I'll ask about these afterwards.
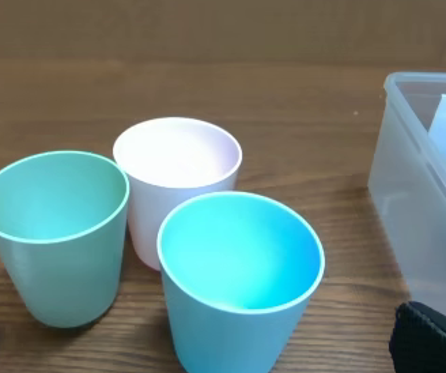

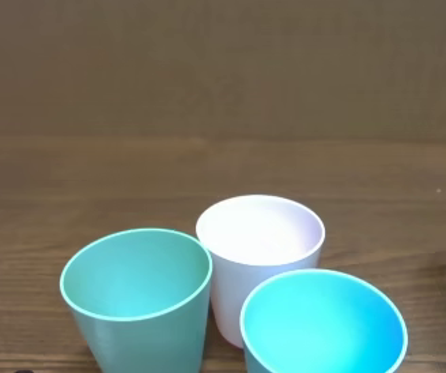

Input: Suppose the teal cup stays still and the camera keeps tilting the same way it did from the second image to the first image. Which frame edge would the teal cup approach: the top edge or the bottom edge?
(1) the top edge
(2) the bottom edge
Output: 1
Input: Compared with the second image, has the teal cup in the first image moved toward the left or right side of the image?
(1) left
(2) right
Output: 1
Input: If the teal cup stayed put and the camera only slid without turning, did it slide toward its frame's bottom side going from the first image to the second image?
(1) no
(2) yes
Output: 1
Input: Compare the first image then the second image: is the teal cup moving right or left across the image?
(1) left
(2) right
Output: 2
